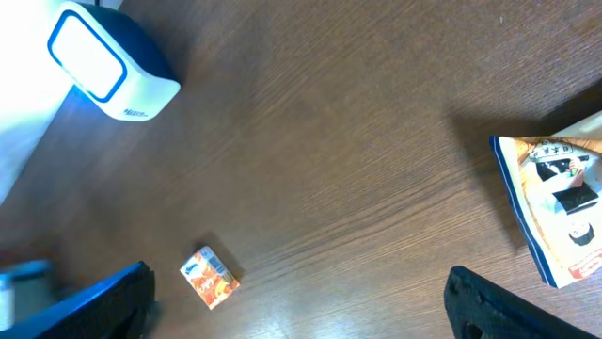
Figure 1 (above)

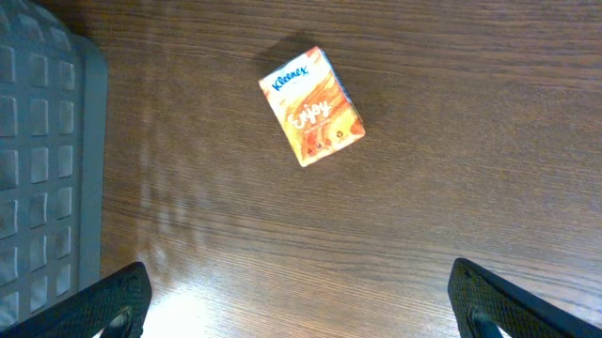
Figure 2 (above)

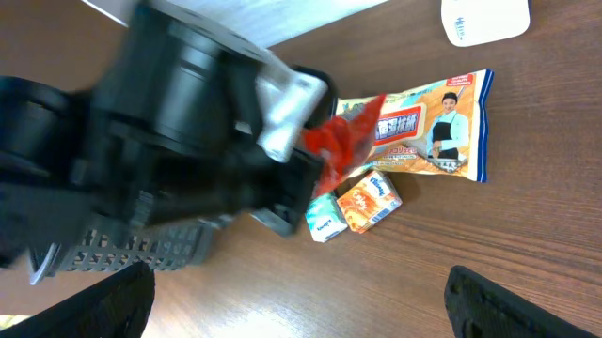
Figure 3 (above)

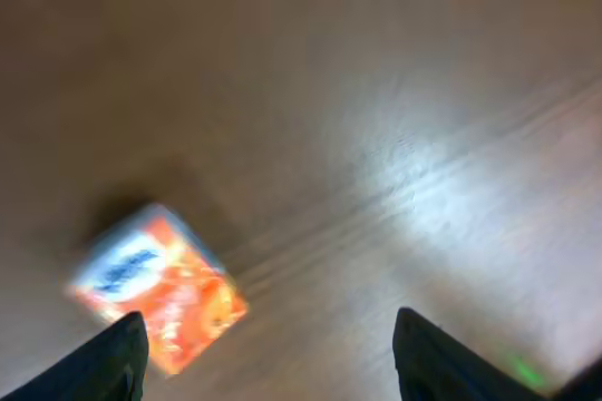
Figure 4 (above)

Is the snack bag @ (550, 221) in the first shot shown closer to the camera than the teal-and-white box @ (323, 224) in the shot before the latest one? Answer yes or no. Yes
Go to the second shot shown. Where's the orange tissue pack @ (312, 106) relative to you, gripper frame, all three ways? Right by 8 millimeters, up by 15 millimeters and forward by 150 millimeters
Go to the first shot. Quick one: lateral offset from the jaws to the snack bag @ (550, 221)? Right by 181 millimeters
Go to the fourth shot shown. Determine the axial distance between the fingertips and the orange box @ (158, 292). 69 millimeters
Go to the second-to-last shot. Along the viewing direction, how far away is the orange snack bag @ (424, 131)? 374 millimeters
